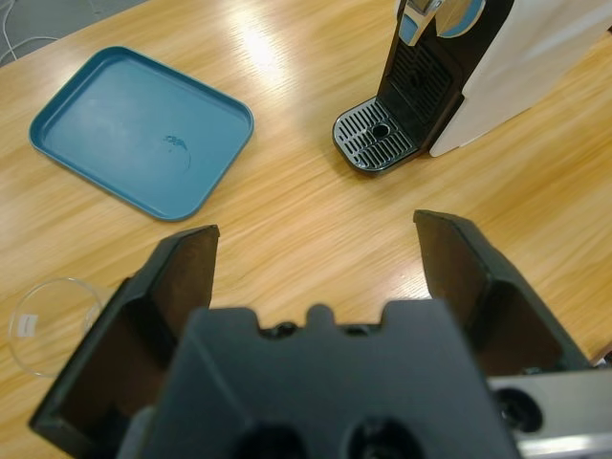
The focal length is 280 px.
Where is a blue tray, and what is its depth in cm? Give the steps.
Position in the image: (145, 131)
Opposite edges: (107, 189), (174, 71)
Apparent span = sqrt((174 - 107)^2 + (189 - 71)^2) = 136 px
Physical span: about 17.1 cm
Depth = focal length * physical span / apparent span = 280 * 17.1 / 136 = 35.2 cm
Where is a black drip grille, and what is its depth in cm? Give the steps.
Position in the image: (370, 139)
Opposite edges: (349, 110), (390, 165)
Apparent span = sqrt((390 - 349)^2 + (165 - 110)^2) = 69 px
Physical span: about 8.0 cm
Depth = focal length * physical span / apparent span = 280 * 8.0 / 69 = 32.5 cm
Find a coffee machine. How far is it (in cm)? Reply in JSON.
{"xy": [470, 62], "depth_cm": 21.0}
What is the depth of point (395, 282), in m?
0.302
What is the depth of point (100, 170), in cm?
32.6
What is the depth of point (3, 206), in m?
0.313
